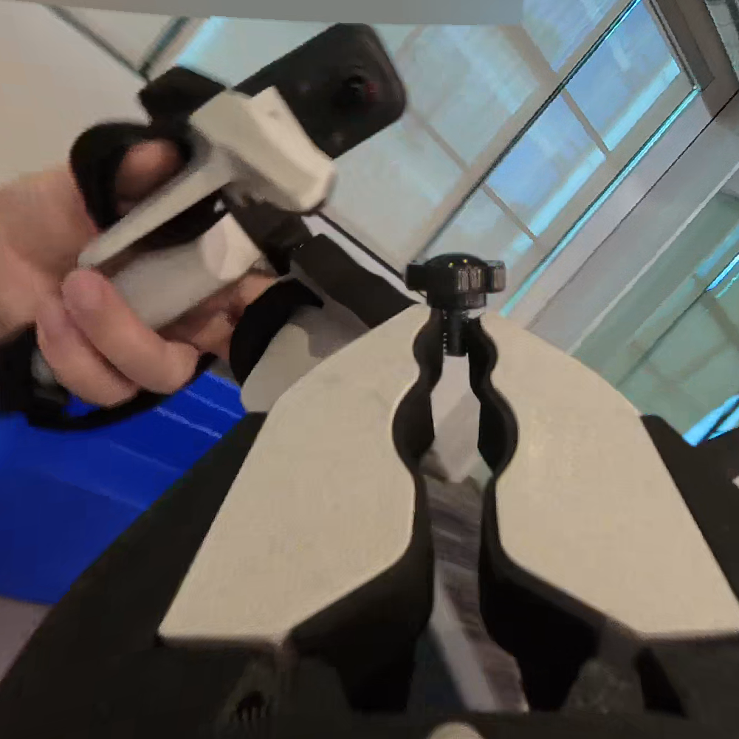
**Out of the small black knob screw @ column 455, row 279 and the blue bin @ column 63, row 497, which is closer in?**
Comparing the small black knob screw @ column 455, row 279 with the blue bin @ column 63, row 497, the nearer to the camera is the small black knob screw.

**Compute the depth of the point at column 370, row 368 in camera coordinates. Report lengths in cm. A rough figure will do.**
From where the picture was taken, the point at column 370, row 368 is about 11 centimeters away.

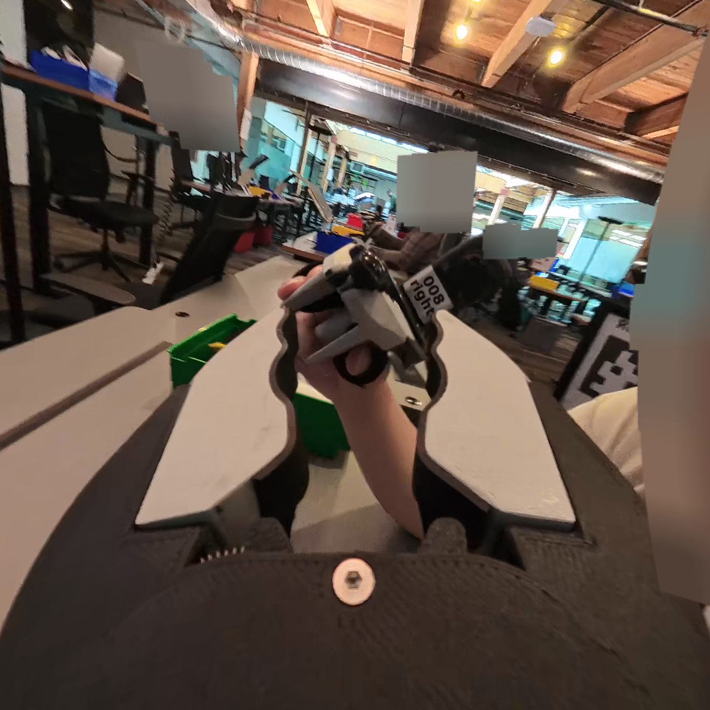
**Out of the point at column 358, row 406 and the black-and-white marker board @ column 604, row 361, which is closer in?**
Comparing the point at column 358, row 406 with the black-and-white marker board @ column 604, row 361, the nearer to the camera is the point at column 358, row 406.

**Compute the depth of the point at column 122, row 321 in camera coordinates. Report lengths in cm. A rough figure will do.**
From where the picture was taken, the point at column 122, row 321 is about 76 centimeters away.

